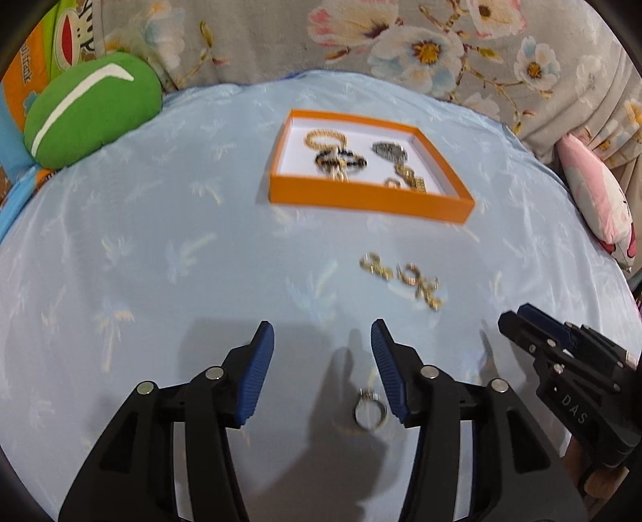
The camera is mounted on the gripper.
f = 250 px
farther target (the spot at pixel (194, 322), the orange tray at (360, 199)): The orange tray at (360, 199).
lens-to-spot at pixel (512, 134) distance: 0.460 m.
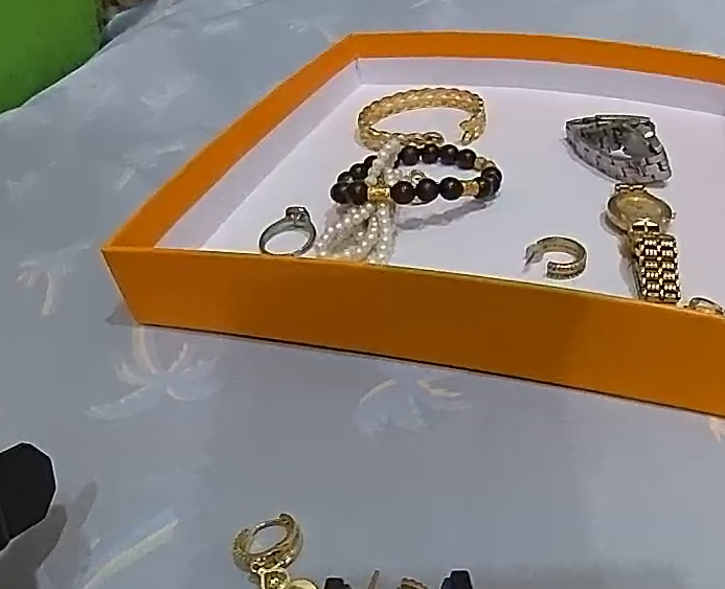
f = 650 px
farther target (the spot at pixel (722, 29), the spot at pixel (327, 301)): The spot at pixel (722, 29).
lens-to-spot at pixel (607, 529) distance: 0.125 m.
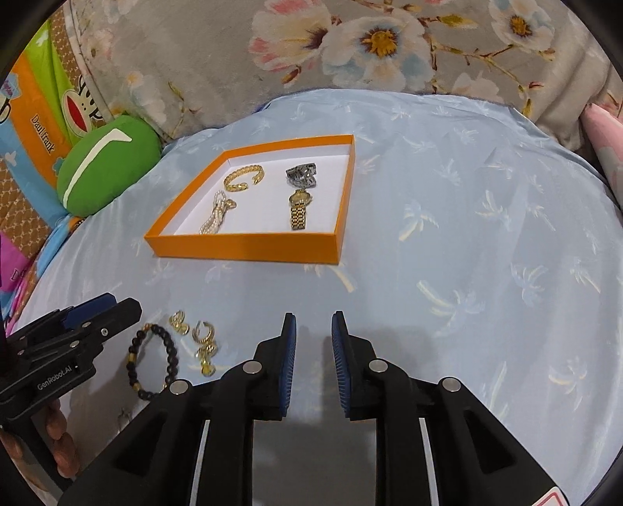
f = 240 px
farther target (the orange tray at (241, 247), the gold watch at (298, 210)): The gold watch.
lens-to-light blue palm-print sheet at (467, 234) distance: 0.179 m.
